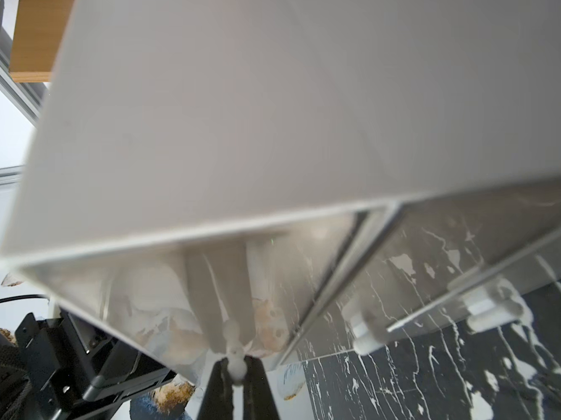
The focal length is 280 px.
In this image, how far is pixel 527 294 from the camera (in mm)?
130

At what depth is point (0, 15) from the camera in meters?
0.30

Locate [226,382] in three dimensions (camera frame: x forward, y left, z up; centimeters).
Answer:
(7.8, 1.6, -4.6)

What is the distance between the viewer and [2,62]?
1.226ft

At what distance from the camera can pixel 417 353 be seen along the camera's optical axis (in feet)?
0.66

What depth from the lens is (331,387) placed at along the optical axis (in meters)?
0.37

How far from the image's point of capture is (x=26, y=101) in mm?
422

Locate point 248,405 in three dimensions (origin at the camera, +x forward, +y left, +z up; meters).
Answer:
(0.070, 0.008, -0.046)

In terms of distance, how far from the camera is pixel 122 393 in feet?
0.53

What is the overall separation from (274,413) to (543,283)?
4.45 inches

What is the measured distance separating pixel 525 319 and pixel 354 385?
0.693 ft

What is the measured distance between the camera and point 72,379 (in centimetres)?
13.6

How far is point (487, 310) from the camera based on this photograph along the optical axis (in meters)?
0.15

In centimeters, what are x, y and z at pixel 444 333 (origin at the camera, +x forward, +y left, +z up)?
(17.6, -9.1, -6.5)
